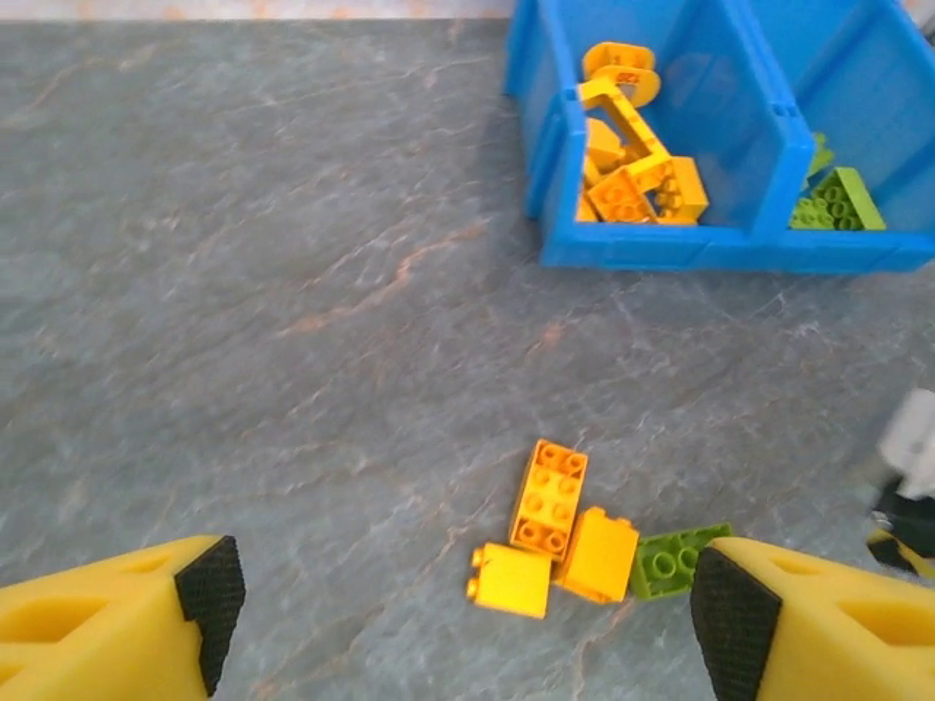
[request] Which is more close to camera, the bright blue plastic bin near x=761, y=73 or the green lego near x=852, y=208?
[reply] the bright blue plastic bin
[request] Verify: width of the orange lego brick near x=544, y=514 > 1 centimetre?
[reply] yes
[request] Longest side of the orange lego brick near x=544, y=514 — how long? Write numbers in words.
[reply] six centimetres
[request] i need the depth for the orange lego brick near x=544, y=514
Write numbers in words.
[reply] thirty-three centimetres
